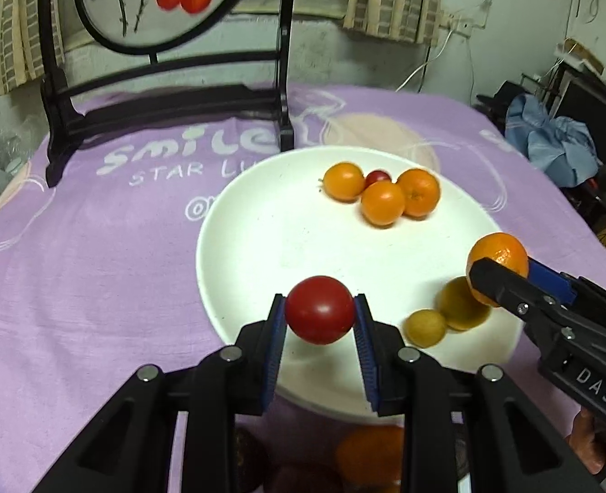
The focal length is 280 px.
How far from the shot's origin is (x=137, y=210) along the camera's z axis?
9.28 inches

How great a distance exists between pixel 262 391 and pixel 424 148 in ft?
1.190

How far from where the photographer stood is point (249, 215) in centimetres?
22.7

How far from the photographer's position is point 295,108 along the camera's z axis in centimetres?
39.7

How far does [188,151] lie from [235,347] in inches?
11.18

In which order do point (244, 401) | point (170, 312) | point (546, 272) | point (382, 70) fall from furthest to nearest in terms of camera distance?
1. point (382, 70)
2. point (170, 312)
3. point (546, 272)
4. point (244, 401)

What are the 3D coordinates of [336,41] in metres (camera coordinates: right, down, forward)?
(0.108, -0.709, 0.781)

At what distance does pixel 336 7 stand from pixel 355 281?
94.9 cm

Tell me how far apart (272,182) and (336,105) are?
0.773 ft

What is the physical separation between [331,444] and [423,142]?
1.212 feet

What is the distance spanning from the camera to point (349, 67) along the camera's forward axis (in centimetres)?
86.5

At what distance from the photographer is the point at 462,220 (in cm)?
24.3

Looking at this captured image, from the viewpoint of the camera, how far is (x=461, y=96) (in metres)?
0.984

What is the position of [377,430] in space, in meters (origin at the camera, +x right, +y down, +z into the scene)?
(0.034, 0.090, 0.111)

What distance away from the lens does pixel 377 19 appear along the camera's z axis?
0.563 m

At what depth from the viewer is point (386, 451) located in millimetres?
101

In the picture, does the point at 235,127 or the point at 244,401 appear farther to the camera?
the point at 235,127

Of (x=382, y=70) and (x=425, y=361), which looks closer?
(x=425, y=361)

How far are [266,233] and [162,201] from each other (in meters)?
0.113

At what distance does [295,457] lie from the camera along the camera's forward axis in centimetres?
12.7

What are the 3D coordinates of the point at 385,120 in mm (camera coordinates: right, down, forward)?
(120, -185, 369)

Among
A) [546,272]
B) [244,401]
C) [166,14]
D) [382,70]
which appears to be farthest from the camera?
[382,70]

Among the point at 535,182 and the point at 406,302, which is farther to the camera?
the point at 535,182
